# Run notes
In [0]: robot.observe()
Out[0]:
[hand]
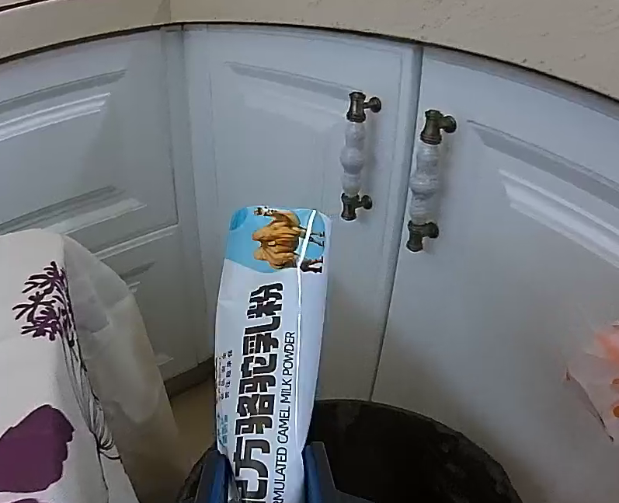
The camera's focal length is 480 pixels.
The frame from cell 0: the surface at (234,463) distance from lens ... 10 cm
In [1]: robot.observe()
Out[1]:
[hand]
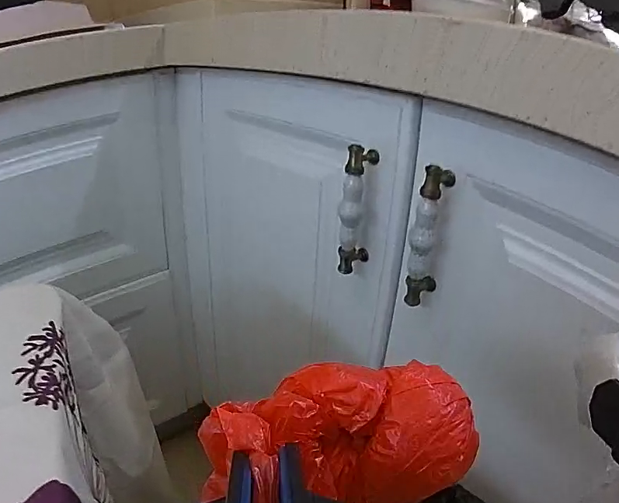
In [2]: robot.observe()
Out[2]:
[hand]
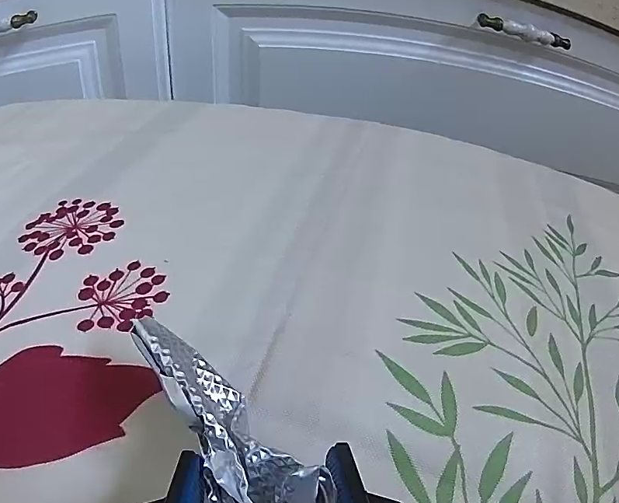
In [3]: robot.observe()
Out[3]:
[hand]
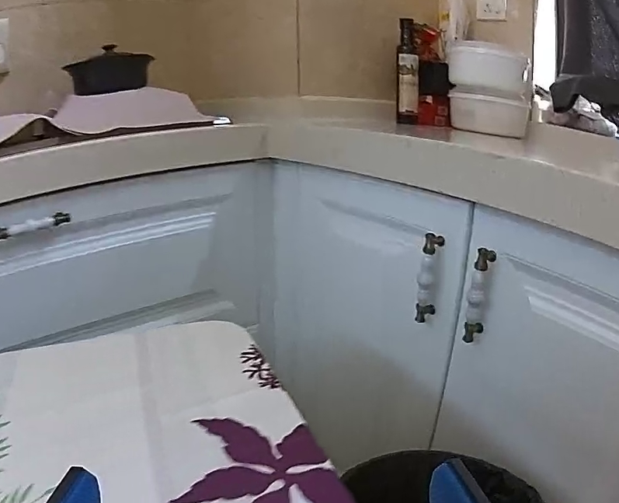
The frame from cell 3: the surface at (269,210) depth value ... 86 cm
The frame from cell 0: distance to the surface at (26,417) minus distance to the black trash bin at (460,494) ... -21 cm
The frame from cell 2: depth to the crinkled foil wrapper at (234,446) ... 11 cm
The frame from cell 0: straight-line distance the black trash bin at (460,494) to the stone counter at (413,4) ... 40 cm
